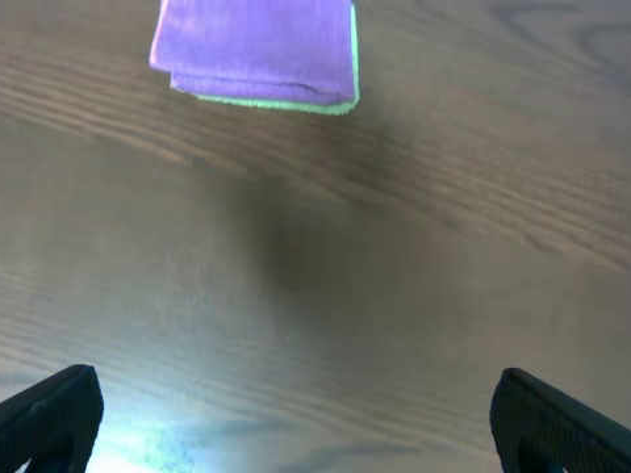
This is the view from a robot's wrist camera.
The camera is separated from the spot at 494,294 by 37 cm.
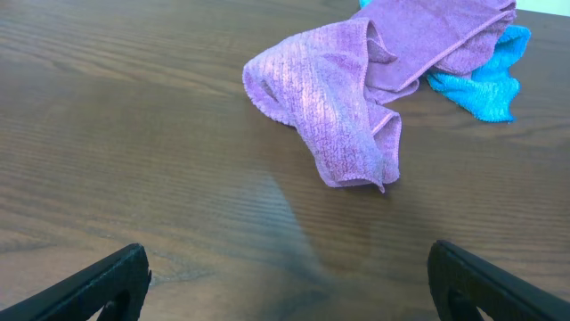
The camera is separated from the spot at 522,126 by 32 cm.
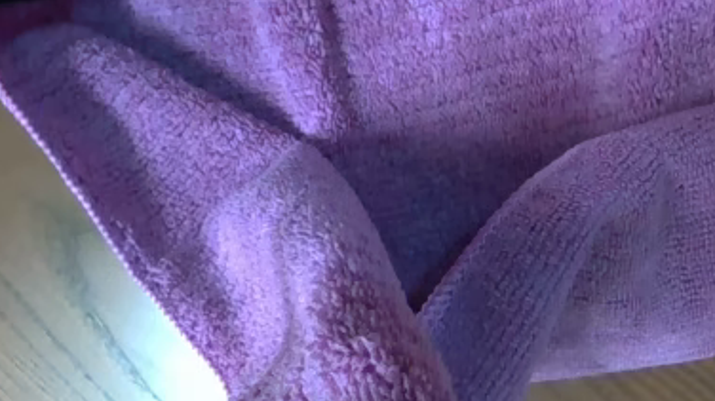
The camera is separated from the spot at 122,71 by 20 cm.
